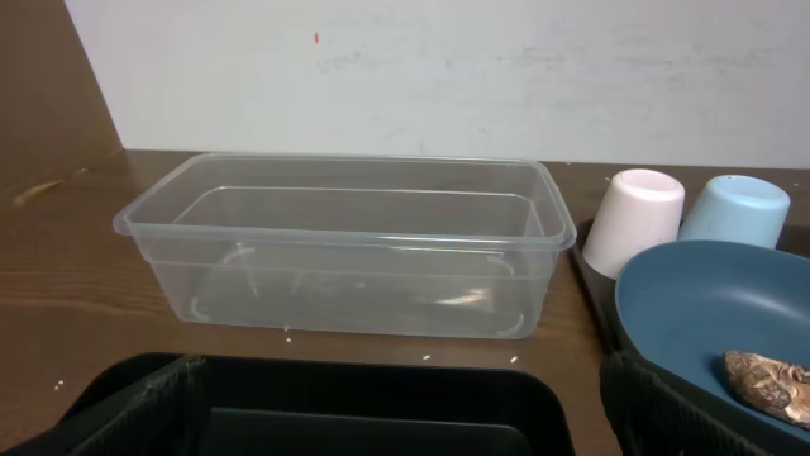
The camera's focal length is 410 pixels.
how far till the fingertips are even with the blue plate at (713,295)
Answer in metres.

0.200 meters

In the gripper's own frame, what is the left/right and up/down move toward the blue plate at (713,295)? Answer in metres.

0.245 meters right and 0.120 meters down

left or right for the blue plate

Right

